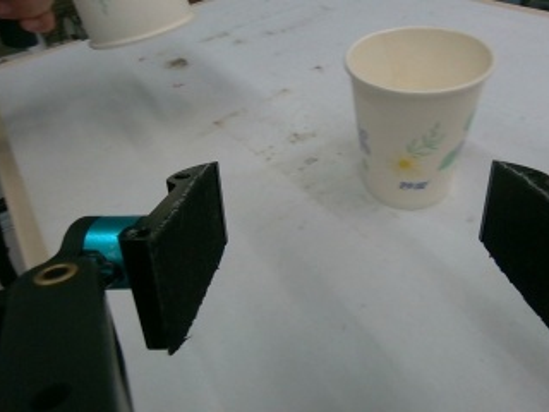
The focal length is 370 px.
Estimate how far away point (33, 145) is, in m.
0.305
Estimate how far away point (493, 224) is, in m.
0.107
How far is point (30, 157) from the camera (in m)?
0.293
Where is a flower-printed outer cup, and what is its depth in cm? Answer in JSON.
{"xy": [419, 67], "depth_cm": 21.2}
